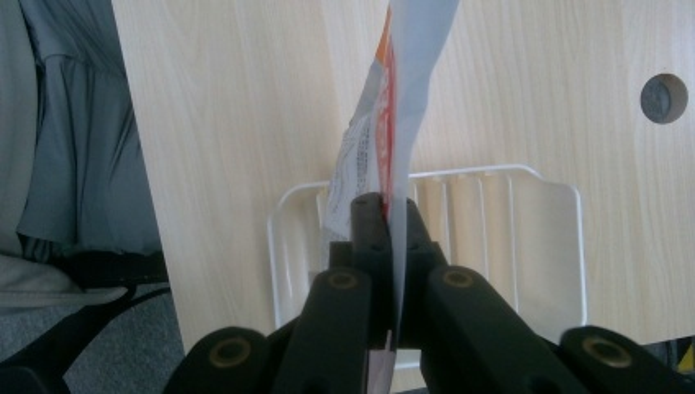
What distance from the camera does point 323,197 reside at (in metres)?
0.339

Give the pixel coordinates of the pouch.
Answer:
(402,99)

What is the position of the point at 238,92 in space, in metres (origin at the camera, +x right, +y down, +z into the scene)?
(-0.101, -0.099, 0.335)

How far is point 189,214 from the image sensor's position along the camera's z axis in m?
0.341

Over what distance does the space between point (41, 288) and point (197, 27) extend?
1.136ft

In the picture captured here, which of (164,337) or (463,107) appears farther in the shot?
(164,337)

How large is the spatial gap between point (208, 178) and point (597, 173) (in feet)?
1.273

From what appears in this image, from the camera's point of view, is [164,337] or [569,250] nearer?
[569,250]

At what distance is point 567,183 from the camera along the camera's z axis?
0.359 meters

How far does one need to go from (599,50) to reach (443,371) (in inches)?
16.13

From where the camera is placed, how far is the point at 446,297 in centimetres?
6.7

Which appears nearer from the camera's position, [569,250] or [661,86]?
[569,250]

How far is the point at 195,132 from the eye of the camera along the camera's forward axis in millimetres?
336

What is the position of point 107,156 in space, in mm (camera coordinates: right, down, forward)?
(-265, -46, 393)

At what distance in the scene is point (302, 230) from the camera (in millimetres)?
343

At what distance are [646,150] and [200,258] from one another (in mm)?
462

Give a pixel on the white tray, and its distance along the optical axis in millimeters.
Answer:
(525, 222), 326 millimeters

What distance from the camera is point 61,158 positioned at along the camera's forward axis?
36.5 centimetres

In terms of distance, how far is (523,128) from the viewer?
1.155 feet
